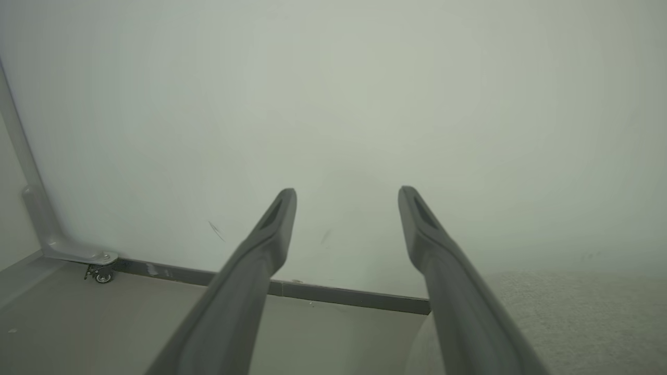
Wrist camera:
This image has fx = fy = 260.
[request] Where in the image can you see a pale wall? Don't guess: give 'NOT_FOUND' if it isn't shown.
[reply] (334,78)
